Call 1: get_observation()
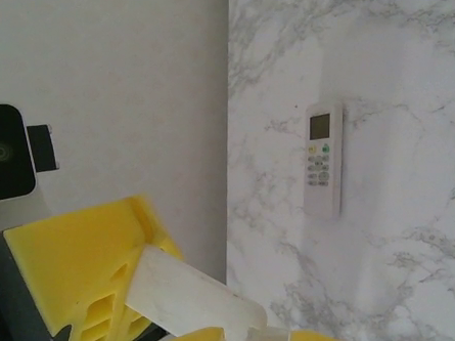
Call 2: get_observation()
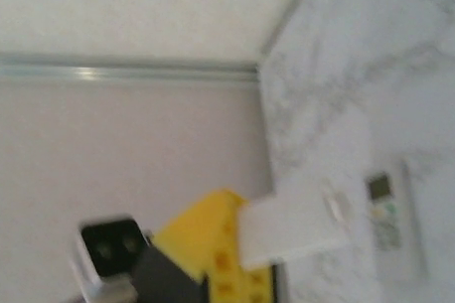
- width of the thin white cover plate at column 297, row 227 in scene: 2.5 centimetres.
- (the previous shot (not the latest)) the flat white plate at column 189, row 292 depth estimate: 11.1 centimetres.
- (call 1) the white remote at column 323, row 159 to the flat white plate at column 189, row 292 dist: 35.6 centimetres.
